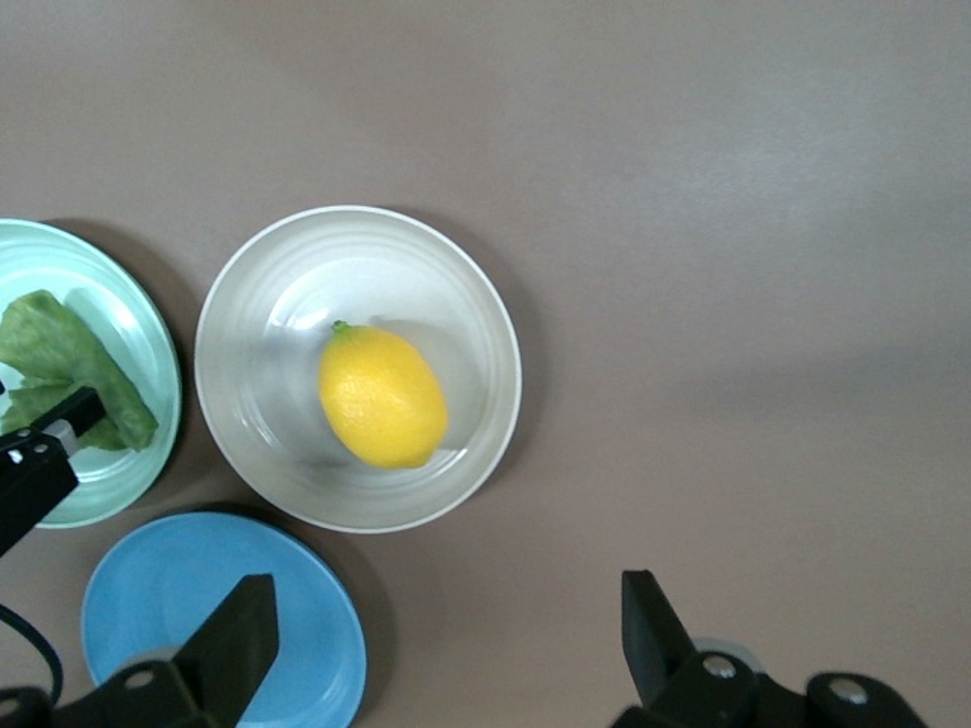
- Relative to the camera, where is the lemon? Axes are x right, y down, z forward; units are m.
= [-0.057, 0.013, 0.306]
